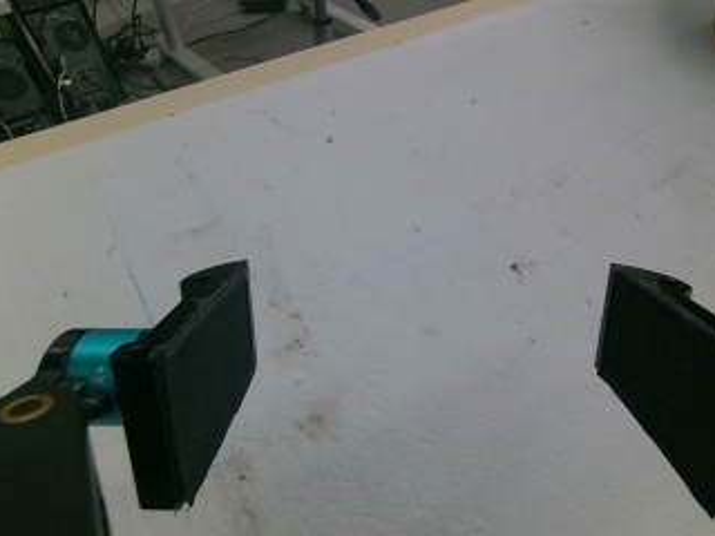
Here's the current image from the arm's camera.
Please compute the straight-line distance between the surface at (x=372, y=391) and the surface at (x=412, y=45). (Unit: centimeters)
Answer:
32.3
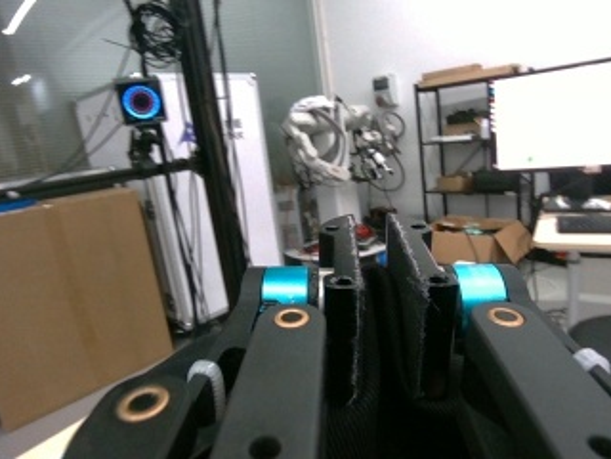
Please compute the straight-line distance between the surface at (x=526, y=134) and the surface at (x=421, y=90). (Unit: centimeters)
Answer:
168.0
